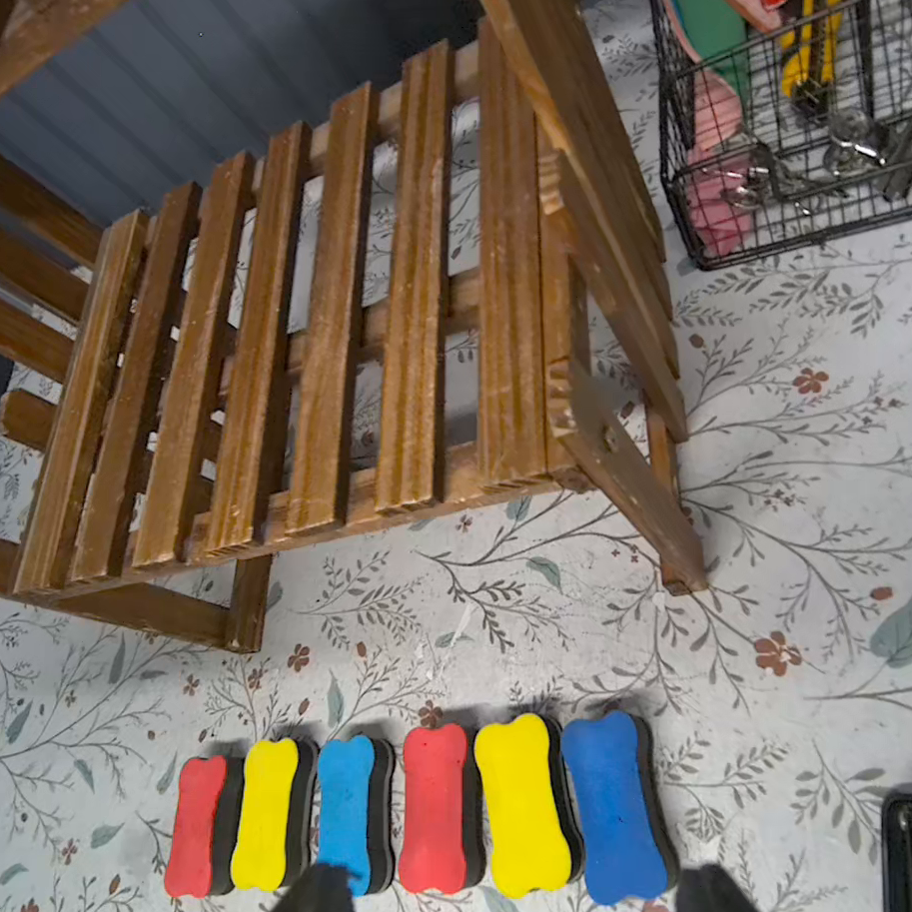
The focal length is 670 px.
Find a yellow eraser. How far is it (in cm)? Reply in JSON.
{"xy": [531, 858], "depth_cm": 29.9}
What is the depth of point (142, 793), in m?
0.45
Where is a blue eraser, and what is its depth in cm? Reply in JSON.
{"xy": [604, 745], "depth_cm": 29.9}
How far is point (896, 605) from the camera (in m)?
0.29
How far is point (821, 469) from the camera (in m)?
0.32
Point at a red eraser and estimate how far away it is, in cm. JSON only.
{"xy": [439, 862], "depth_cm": 31.7}
